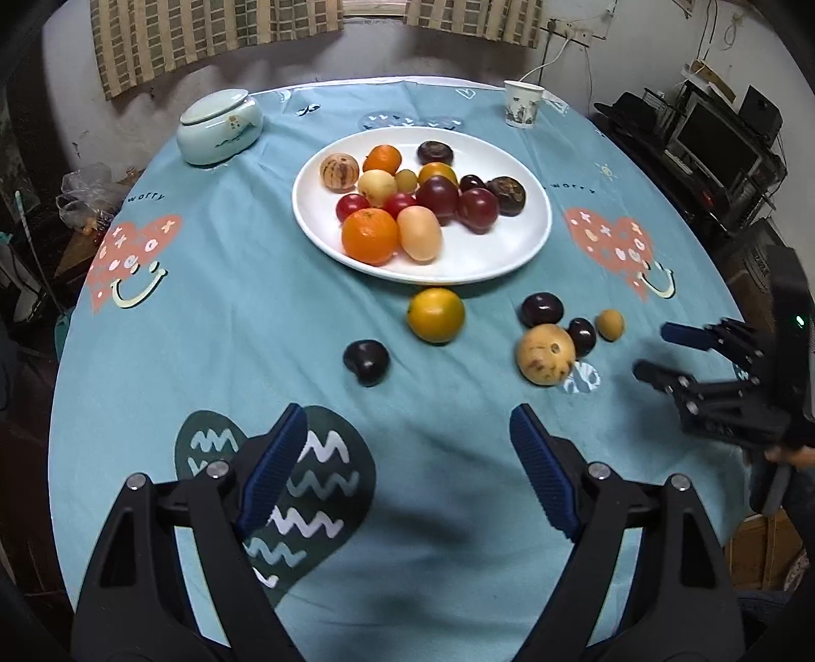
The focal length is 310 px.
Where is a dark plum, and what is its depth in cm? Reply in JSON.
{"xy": [365, 362], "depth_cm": 19.8}
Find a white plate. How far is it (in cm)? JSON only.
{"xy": [489, 259], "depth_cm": 26.7}
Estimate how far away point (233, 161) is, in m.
0.338
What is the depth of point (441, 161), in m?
0.325
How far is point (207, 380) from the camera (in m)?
0.194
